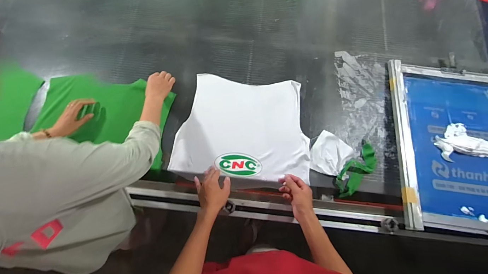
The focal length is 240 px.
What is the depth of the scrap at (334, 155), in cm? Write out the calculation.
Edges: (340, 138), (315, 171)
True size ≈ 13.5 cm
Apparent size = √((340 - 315)² + (171 - 138)²) = 41 px
Depth = focal length × true size / apparent size = 240 × 13.5 / 41 = 79.0 cm
